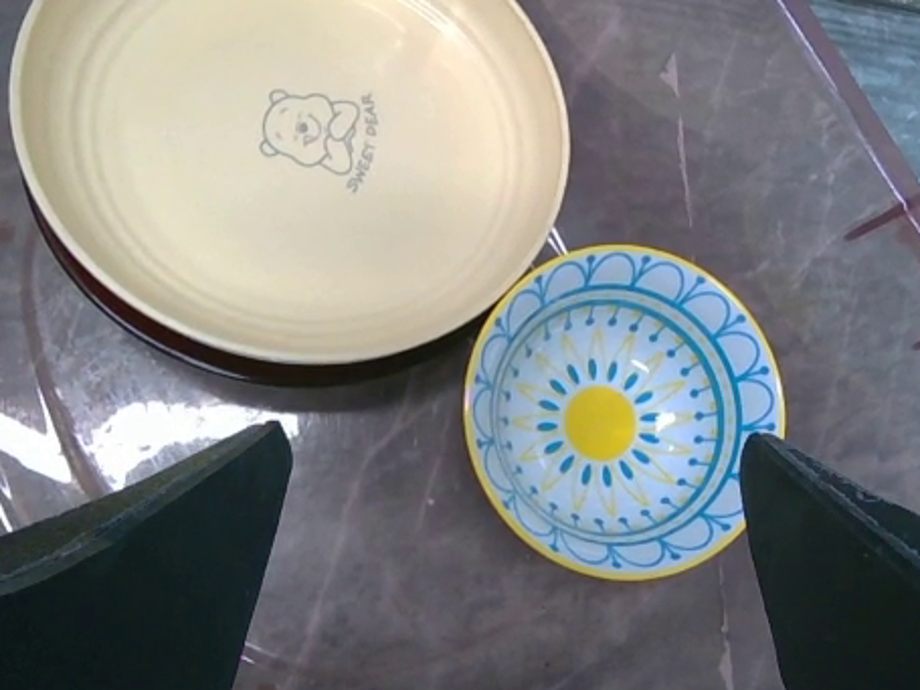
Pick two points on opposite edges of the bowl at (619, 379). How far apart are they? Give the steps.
True span ≈ 12.1 cm
Edges: (556, 560), (683, 262)
Span in pixels = √((683 − 556)² + (560 − 262)²) = 324 px
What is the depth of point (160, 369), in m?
0.316
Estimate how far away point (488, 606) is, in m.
0.335
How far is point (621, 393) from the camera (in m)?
0.335
